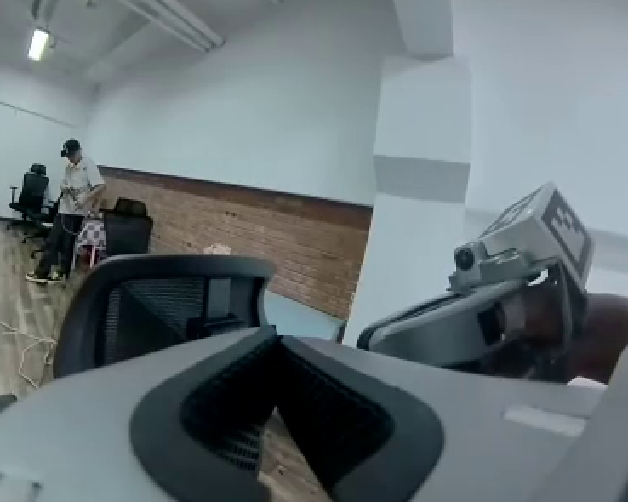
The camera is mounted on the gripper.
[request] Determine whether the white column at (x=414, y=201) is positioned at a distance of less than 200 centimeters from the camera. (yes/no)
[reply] Yes.
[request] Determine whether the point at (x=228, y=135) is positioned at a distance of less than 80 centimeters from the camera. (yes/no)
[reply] No.
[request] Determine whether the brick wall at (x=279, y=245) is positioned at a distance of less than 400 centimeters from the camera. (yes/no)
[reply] Yes.
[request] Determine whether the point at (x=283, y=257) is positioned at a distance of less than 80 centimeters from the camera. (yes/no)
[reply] No.
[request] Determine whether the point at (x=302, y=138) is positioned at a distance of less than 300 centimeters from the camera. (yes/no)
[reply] Yes.
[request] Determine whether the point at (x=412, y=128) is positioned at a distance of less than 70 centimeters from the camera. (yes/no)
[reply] No.
